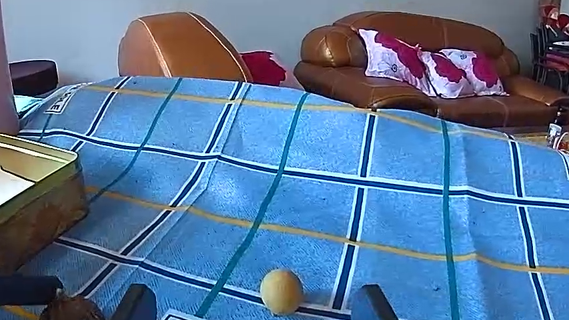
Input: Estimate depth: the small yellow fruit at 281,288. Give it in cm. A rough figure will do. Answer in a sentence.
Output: The camera is separated from the small yellow fruit at 281,288 by 24 centimetres.
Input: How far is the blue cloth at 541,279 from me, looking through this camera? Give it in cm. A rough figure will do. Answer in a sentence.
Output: From the viewpoint of this photo, the blue cloth at 541,279 is 25 centimetres away.
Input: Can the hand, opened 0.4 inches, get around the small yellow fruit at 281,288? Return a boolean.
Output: false
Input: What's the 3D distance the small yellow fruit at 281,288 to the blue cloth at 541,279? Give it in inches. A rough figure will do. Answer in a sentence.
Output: The vector from the small yellow fruit at 281,288 to the blue cloth at 541,279 has a length of 8 inches.
